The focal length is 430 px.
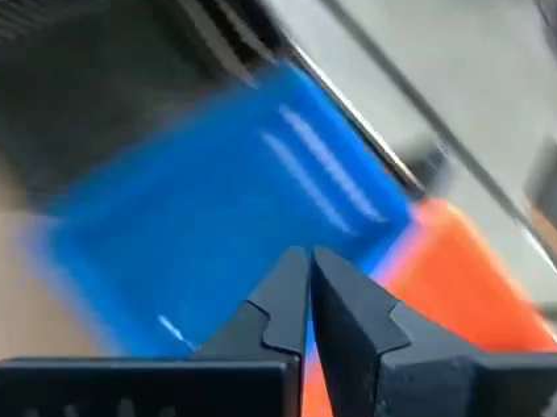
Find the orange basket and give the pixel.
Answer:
(452,291)

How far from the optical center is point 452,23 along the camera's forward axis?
4.567ft

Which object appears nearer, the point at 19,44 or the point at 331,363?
the point at 331,363

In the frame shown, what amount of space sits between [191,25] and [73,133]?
11.9cm

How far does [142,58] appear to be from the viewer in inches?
11.54

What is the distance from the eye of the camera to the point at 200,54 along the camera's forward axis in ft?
1.021

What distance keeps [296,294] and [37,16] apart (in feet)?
0.924

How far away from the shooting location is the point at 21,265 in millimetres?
240

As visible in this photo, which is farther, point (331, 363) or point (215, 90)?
point (215, 90)

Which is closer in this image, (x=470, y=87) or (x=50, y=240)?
(x=50, y=240)

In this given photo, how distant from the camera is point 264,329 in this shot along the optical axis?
65 mm

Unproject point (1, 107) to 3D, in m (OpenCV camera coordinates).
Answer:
(-0.163, -0.060, 0.251)

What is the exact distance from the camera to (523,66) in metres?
1.522

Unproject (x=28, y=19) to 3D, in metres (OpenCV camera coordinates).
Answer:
(-0.157, -0.119, 0.266)

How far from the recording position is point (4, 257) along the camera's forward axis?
0.237 metres

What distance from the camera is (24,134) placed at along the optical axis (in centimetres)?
25.3

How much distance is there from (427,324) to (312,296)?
3.1 cm

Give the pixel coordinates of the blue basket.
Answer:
(213, 213)

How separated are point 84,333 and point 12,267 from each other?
2.13 inches
